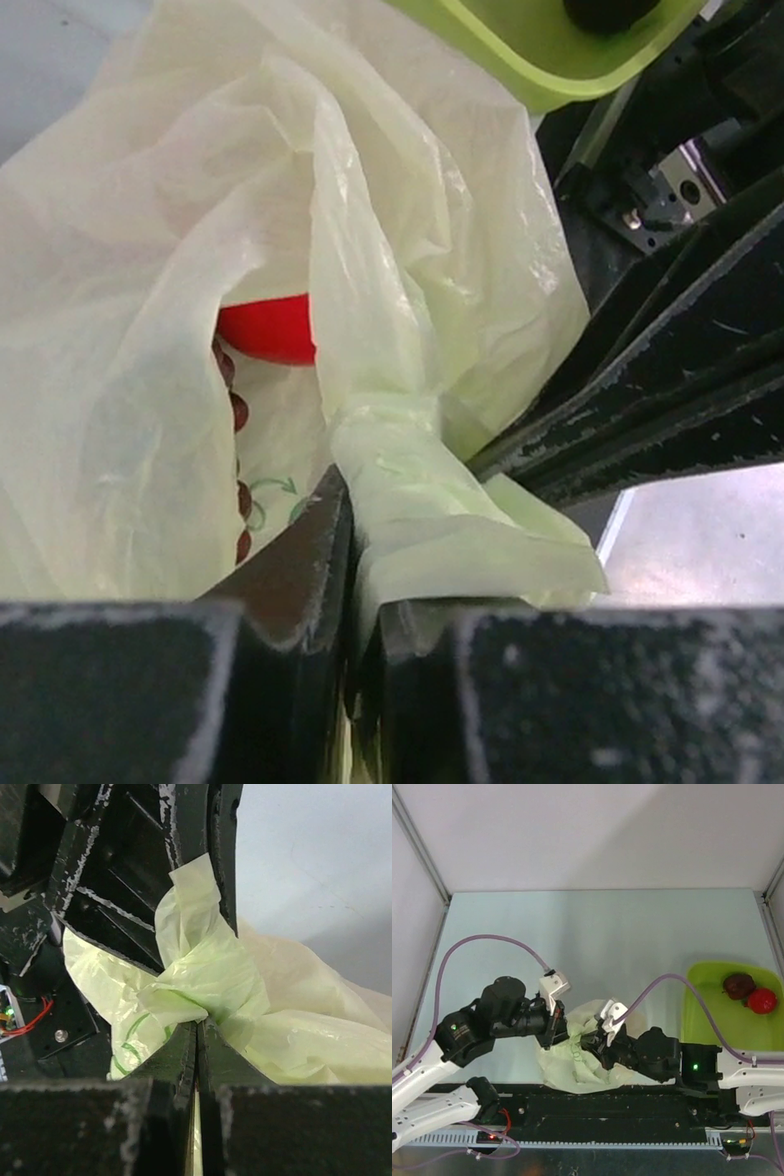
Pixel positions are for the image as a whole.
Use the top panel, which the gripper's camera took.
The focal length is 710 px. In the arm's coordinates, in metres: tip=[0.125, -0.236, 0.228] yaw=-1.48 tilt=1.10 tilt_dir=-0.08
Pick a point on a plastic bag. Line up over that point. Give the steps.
Plastic bag: at (162, 322)
Where the gripper would land: (225, 512)
Offset right in the picture ≈ -0.042 m
Offset up in the picture ≈ 0.035 m
Picture right, in the arm's axes = (cos(yaw), sin(yaw)) = (cos(-1.48), sin(-1.48)) = (0.091, -0.996)
Picture up, in the arm's axes = (-sin(yaw), cos(yaw)) = (0.996, 0.091)
Move = offset right × picture right + offset up × picture up = -0.042 × (0.091, -0.996) + 0.035 × (0.996, 0.091) = (0.031, 0.045) m
Goal = tip + move = (0.125, -0.236) + (0.031, 0.045) = (0.156, -0.191) m
Distance to move = √(0.031² + 0.045²) = 0.055 m
Already lined up (within 0.02 m)? 0.055 ≥ 0.02, so no
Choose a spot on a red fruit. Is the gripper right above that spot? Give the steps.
Red fruit: at (270, 326)
Where the gripper would land: (225, 512)
Offset right in the picture ≈ 0.009 m
Offset up in the picture ≈ 0.080 m
Picture right, in the arm's axes = (cos(yaw), sin(yaw)) = (cos(-1.48), sin(-1.48)) = (0.091, -0.996)
Picture up, in the arm's axes = (-sin(yaw), cos(yaw)) = (0.996, 0.091)
Move = offset right × picture right + offset up × picture up = 0.009 × (0.091, -0.996) + 0.080 × (0.996, 0.091) = (0.080, -0.002) m
Goal = tip + move = (0.125, -0.236) + (0.080, -0.002) = (0.205, -0.238) m
Distance to move = √(0.080² + (-0.002)²) = 0.080 m
Lined up (within 0.02 m)? 0.080 ≥ 0.02, so no
